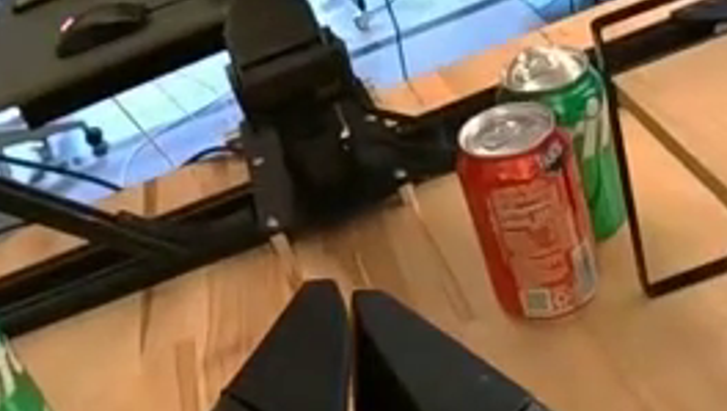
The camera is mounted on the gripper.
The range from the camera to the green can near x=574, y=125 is 53.9 cm.
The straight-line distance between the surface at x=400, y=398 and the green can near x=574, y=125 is 48.0 cm.
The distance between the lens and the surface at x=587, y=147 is 54.7 cm.
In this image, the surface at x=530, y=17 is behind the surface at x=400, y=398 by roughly 271.5 cm.
